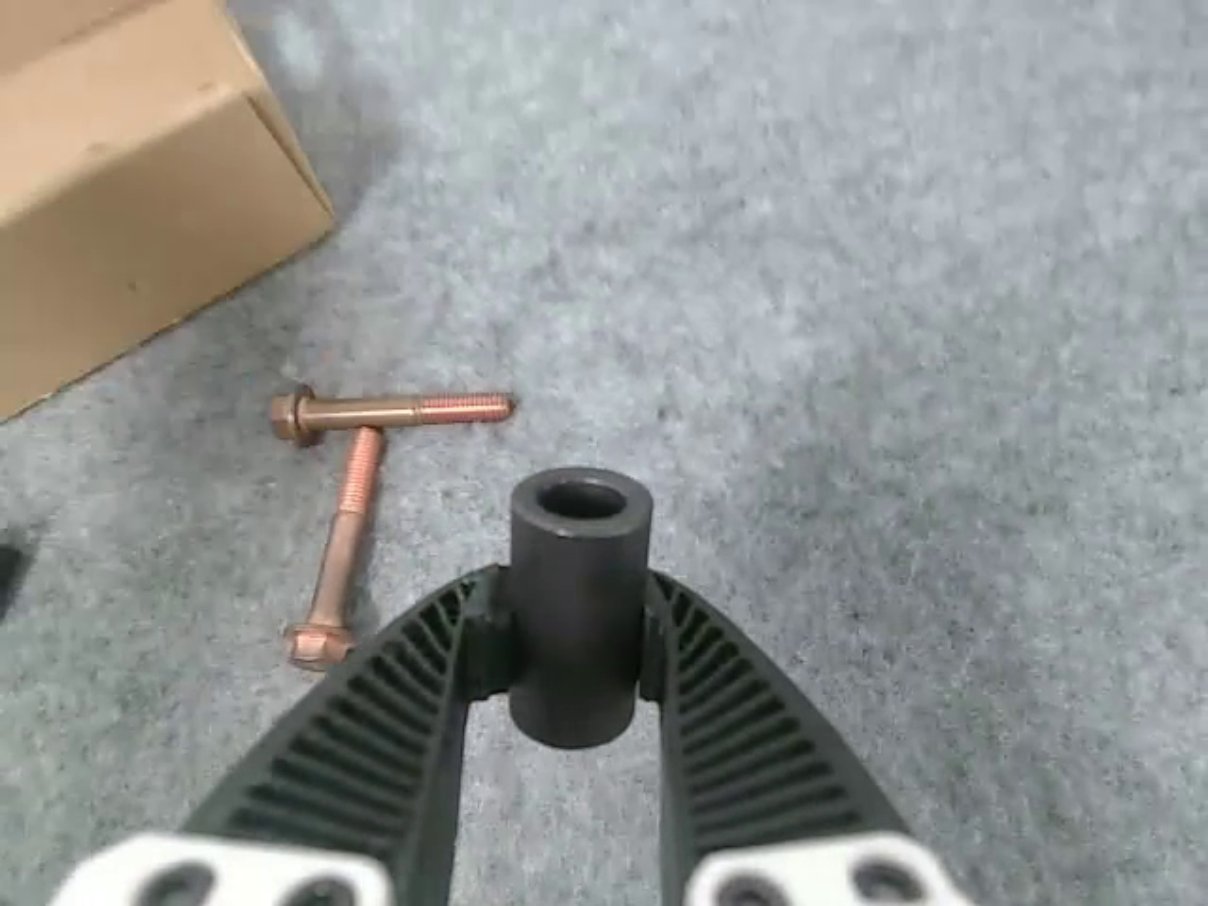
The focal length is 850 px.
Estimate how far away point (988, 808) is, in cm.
20.8
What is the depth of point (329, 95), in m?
0.349
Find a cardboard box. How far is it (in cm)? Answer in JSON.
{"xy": [157, 178], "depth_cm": 26.2}
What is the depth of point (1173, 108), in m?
0.285
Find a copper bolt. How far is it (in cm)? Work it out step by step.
Position in the image: (304, 416)
Edge pixels: (272, 415), (508, 415)
Size in pixels = 508 - 272 = 236 px
Real size ≈ 7.5 cm
Distance = focal length * real size / size in pixels = 850 * 7.5 / 236 = 27.0 cm
